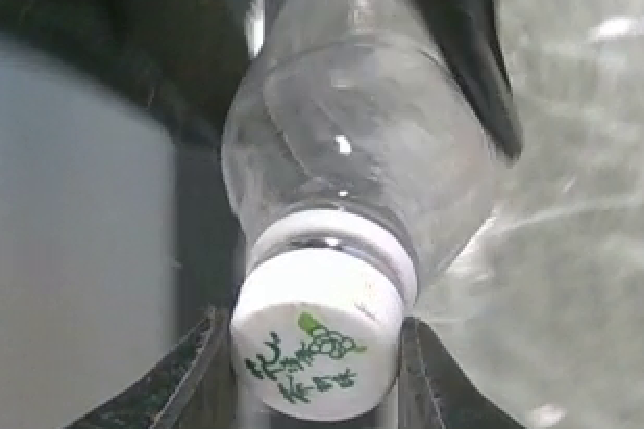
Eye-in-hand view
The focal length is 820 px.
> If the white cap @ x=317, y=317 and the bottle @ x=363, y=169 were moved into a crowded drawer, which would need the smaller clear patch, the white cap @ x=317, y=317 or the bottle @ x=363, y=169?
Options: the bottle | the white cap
the white cap
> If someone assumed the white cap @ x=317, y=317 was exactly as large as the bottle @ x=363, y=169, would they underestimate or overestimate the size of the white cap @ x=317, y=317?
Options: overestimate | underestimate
overestimate
